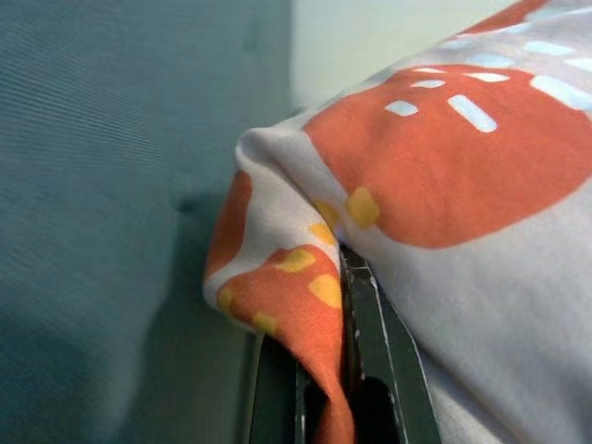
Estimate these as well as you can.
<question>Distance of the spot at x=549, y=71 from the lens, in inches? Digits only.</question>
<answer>4.5</answer>
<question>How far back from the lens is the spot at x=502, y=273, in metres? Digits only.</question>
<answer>0.077</answer>
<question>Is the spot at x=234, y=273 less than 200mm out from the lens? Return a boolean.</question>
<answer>true</answer>
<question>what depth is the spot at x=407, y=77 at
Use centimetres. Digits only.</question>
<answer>12.6</answer>
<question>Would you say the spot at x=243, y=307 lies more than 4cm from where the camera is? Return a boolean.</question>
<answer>true</answer>
